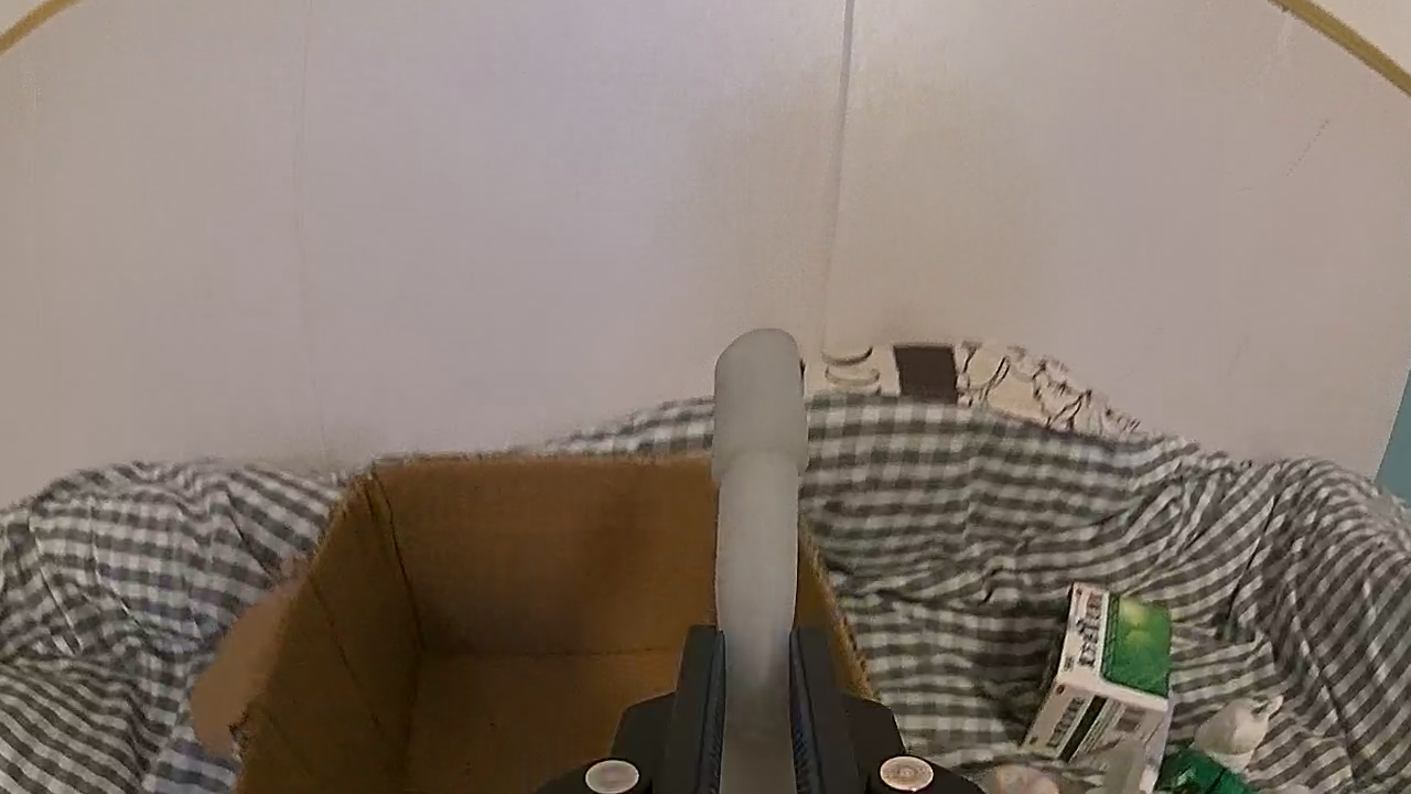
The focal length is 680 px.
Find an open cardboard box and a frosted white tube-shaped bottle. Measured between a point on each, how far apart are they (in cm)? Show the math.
Open cardboard box: pixel (513, 601), depth ≈ 36.9 cm
Frosted white tube-shaped bottle: pixel (757, 491), depth ≈ 13.6 cm
Difference in the image plane ≈ 15.4 cm
Depth difference = 36.9 - 13.6 = 23.3 cm
Distance = √(difference in the image plane² + depth difference²) = √(15.4² + 23.3²) = 27.9 cm
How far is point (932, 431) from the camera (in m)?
0.40
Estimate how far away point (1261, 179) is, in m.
0.42
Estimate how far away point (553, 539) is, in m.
0.35
